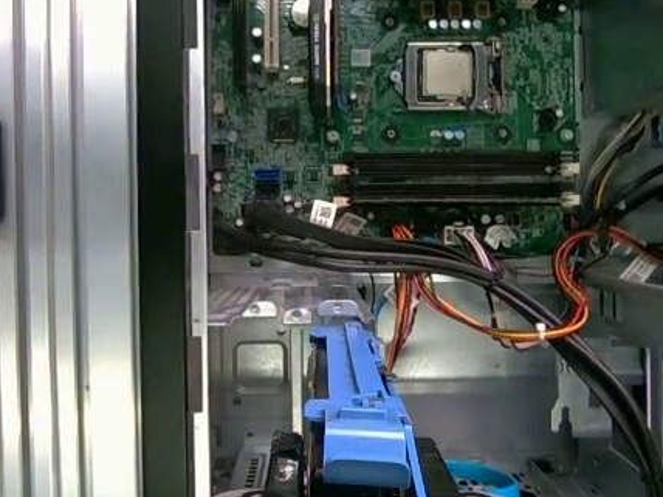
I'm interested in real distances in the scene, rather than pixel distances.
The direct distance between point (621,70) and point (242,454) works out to 34.4 centimetres.
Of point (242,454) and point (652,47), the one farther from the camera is point (242,454).
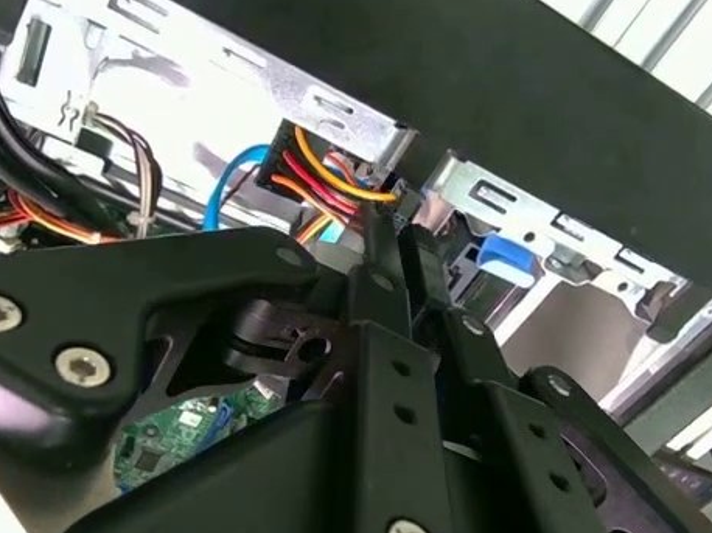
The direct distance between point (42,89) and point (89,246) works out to 18.6 centimetres.
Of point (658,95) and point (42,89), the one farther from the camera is point (42,89).
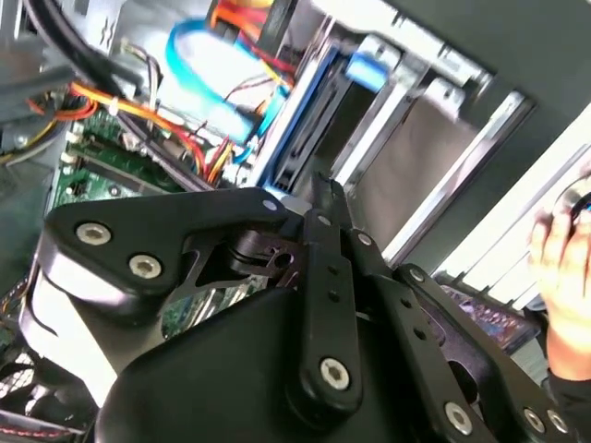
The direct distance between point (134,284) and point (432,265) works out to 15.5 centimetres.
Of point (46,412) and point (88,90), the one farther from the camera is point (46,412).
